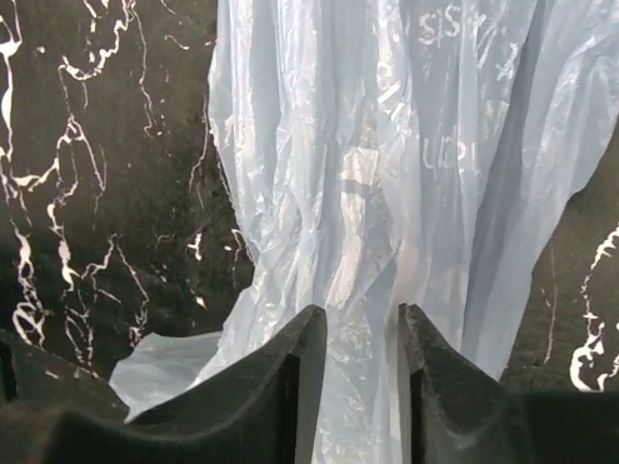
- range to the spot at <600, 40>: 14.0 cm
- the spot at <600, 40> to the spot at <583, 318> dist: 12.4 cm
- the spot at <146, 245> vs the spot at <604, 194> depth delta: 12.2 cm
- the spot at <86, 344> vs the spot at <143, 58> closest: The spot at <143, 58>
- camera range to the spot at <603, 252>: 20.4 cm
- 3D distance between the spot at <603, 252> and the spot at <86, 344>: 32.3 cm
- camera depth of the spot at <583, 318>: 21.8 cm
